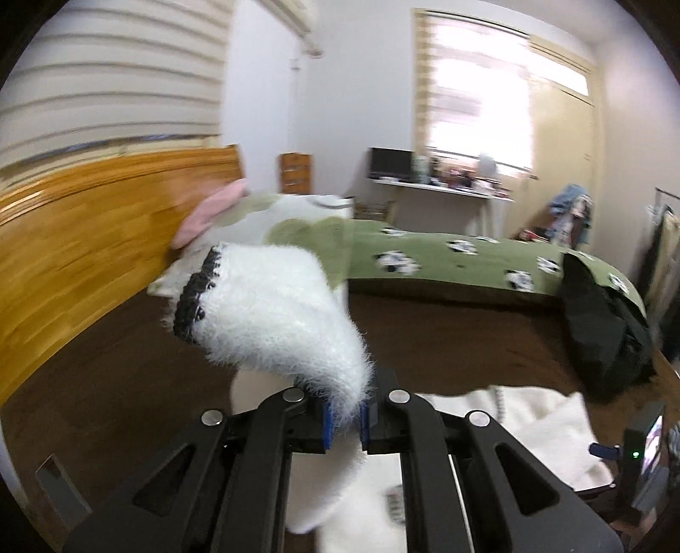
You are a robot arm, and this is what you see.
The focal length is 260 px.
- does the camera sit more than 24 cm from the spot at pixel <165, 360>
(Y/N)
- Y.
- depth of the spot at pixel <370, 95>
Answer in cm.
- 175.0 cm.
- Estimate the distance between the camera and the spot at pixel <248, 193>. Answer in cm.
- 86.1 cm.
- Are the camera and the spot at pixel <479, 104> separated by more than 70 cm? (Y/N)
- Y.
